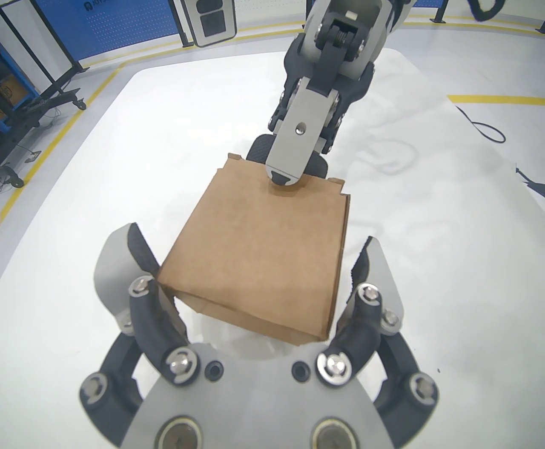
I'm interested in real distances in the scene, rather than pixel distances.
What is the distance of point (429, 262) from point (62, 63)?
13.308 ft

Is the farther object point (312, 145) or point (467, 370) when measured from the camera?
point (467, 370)

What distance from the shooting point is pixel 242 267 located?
9.3cm

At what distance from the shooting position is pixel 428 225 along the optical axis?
0.188 meters

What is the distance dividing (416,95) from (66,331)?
541mm

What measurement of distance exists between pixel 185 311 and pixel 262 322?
10.4cm

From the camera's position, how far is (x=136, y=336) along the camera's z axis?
66 mm

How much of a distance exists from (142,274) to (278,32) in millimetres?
3119

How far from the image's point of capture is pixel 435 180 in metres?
0.217

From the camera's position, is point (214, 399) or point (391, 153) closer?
point (214, 399)

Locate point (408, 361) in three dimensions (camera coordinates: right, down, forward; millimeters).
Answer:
(52, 47, 68)

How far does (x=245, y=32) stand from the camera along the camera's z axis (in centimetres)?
224.9

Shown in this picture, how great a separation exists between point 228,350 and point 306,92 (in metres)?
0.168

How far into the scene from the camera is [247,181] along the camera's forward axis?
12.4 cm

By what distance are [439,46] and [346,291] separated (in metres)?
2.776

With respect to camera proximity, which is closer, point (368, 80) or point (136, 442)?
point (136, 442)

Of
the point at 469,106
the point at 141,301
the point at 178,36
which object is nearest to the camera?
the point at 141,301

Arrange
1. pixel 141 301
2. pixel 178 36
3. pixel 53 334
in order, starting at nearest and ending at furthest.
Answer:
pixel 141 301, pixel 53 334, pixel 178 36

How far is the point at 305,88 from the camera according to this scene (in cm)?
9.6

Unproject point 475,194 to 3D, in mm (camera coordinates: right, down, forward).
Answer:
(230, -37, 202)

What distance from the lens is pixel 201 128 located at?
304 millimetres

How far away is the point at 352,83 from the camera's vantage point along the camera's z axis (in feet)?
0.338

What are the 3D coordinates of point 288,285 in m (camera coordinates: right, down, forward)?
(0.012, 0.025, 0.088)
